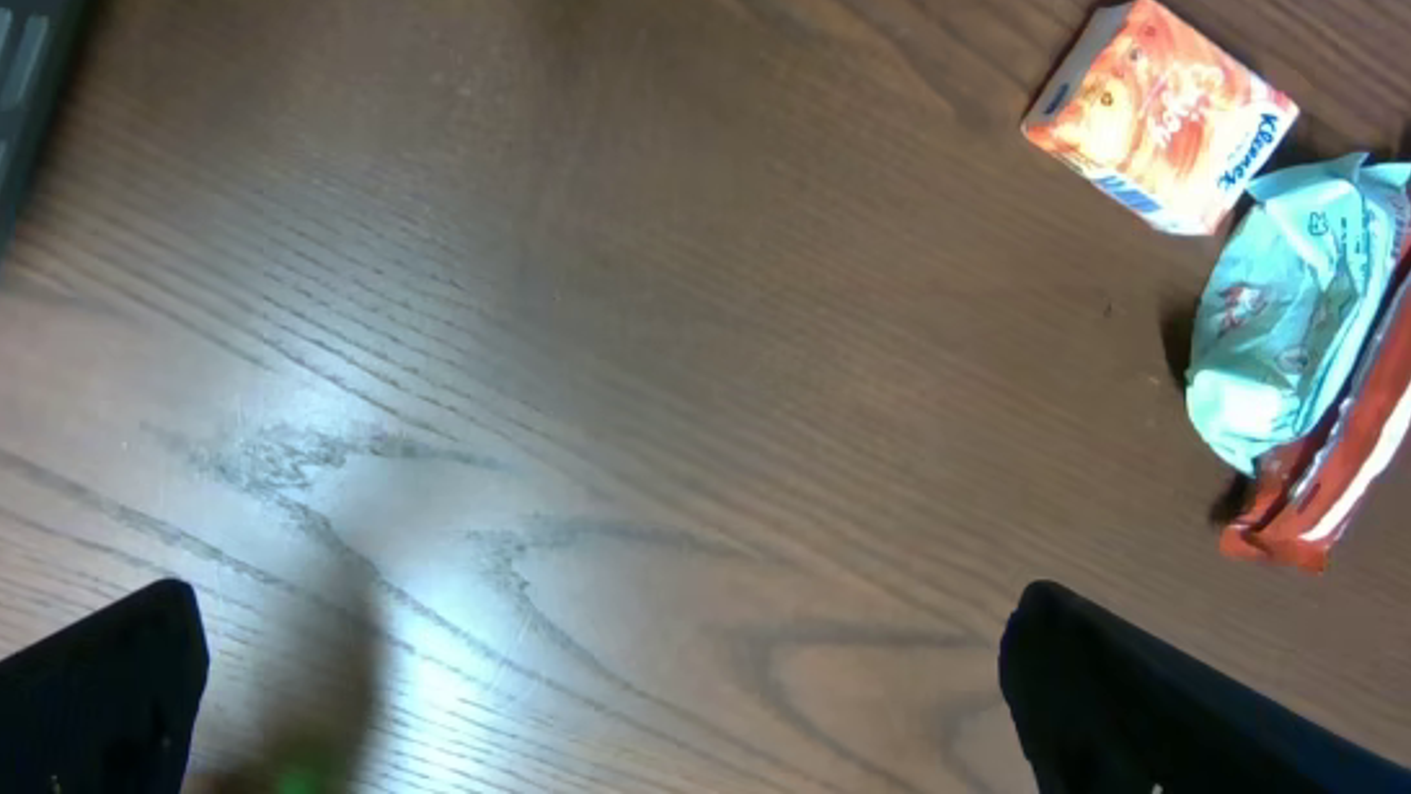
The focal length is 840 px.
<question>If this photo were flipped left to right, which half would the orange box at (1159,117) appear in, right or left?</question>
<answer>left</answer>
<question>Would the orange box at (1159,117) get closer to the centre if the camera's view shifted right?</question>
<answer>yes</answer>
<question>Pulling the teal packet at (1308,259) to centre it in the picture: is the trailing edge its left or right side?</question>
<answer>right</answer>
